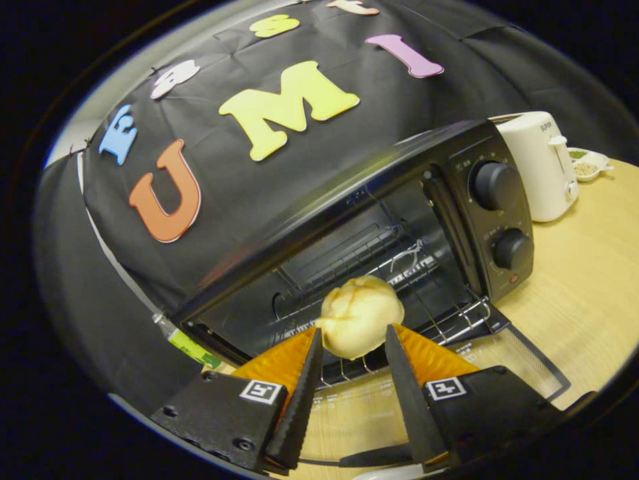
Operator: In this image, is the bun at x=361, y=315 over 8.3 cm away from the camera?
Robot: yes
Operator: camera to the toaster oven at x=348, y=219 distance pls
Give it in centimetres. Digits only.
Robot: 11.3
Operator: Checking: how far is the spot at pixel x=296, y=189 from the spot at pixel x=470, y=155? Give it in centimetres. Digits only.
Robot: 47.4
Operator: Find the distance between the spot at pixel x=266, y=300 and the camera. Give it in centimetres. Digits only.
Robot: 30.8
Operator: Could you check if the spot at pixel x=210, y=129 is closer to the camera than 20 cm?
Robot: no
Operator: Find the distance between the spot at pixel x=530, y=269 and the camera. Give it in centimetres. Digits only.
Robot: 12.7
